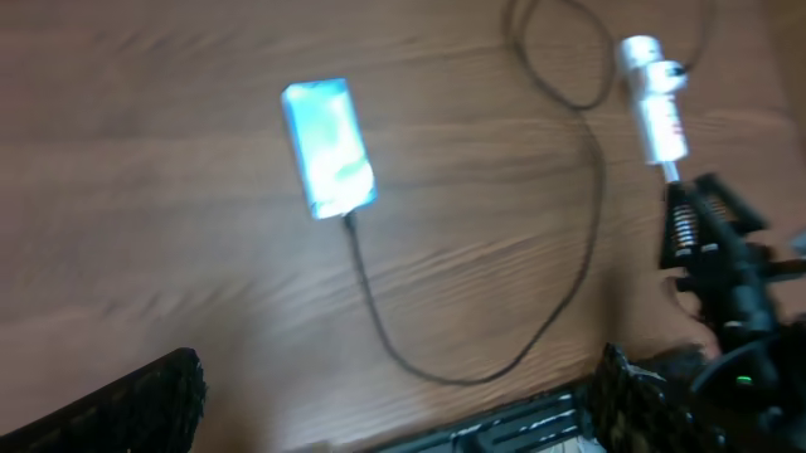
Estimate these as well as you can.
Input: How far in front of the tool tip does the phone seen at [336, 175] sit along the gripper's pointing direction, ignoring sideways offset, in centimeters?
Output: About 38 cm.
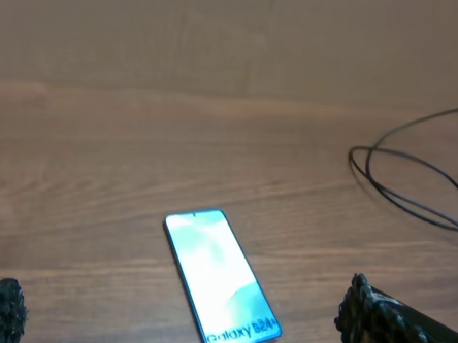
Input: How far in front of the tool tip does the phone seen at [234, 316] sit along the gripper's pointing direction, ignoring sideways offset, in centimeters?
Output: About 15 cm.
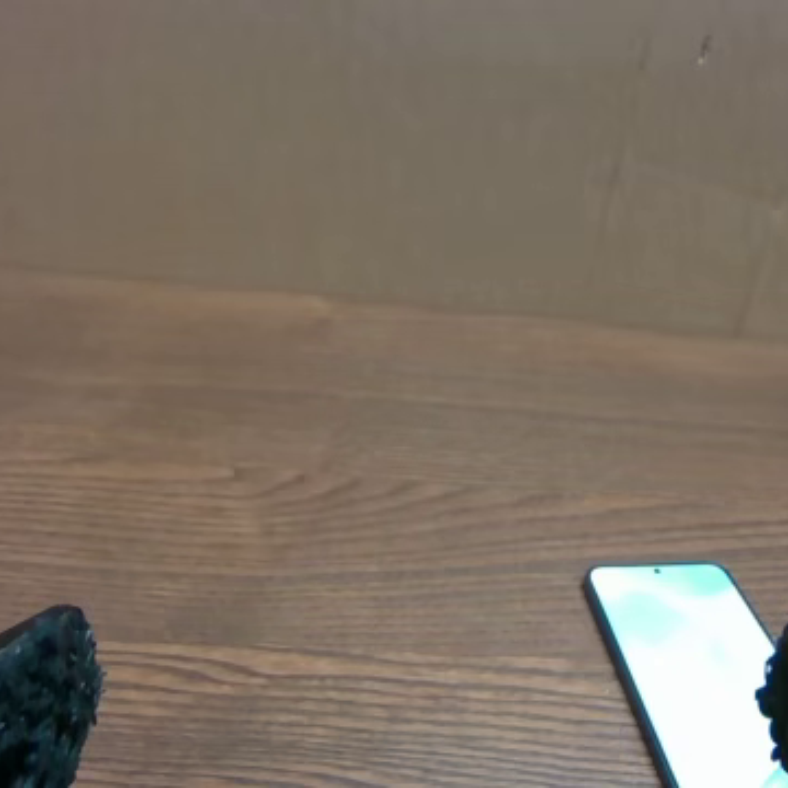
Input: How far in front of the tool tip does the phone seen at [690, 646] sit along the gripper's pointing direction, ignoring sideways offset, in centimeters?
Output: About 16 cm.
